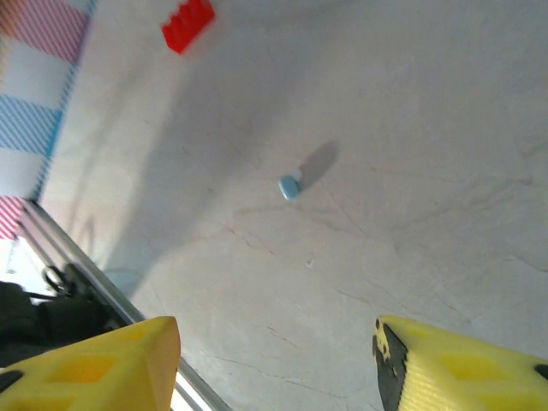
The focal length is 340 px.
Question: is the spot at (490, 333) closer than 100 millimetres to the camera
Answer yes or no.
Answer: no

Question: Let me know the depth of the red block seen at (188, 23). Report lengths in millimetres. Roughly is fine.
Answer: 372 millimetres

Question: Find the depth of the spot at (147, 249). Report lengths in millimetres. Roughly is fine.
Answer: 407 millimetres

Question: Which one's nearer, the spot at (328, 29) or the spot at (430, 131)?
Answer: the spot at (430, 131)

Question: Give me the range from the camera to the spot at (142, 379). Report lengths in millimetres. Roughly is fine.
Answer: 69 millimetres

